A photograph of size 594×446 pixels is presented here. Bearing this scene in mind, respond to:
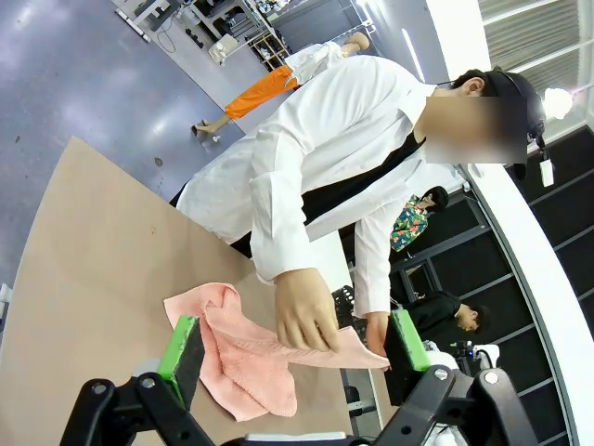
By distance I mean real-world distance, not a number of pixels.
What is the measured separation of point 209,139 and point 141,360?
2.815 metres

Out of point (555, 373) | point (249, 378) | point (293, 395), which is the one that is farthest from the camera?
point (555, 373)

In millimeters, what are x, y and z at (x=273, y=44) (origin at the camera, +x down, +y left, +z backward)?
(-3257, 388, -5313)

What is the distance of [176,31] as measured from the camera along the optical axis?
10.841ft

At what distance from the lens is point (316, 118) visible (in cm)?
72.1

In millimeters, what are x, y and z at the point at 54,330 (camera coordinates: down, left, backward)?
(149, 355, -389)

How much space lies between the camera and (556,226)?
12.487 ft

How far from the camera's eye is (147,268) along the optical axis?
0.626 meters

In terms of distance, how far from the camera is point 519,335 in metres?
3.774

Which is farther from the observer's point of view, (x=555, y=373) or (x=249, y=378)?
(x=555, y=373)

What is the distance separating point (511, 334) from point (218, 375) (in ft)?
15.249

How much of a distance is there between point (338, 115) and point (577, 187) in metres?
5.200

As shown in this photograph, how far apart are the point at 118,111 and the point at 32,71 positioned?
27.96 inches

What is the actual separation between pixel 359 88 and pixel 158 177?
179.0 centimetres

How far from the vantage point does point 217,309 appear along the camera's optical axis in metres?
0.771

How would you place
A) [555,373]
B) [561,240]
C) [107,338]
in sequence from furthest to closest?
[561,240]
[555,373]
[107,338]

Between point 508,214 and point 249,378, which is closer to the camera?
point 249,378

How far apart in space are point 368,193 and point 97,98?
1.909 metres

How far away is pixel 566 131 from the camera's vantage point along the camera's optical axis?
13.053 feet

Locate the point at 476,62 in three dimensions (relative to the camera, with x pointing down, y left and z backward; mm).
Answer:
(-2018, -2204, -3319)

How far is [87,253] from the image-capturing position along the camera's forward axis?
0.505 meters

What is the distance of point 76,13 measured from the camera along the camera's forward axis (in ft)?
5.843

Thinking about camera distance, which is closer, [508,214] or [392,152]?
[392,152]
